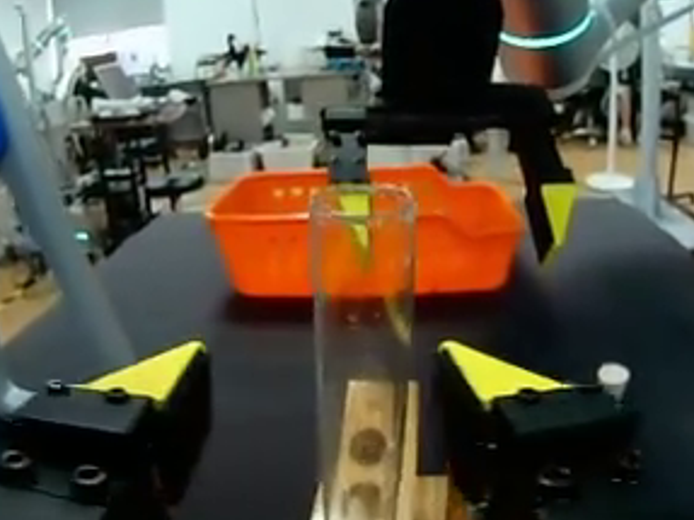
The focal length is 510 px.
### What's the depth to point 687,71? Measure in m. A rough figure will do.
3.88m.

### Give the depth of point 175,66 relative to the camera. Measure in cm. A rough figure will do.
507cm.

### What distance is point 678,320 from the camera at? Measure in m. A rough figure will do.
0.39m.

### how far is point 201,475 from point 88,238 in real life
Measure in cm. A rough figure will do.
241cm.

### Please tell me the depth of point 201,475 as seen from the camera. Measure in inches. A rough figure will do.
11in.

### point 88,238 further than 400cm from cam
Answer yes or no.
No.

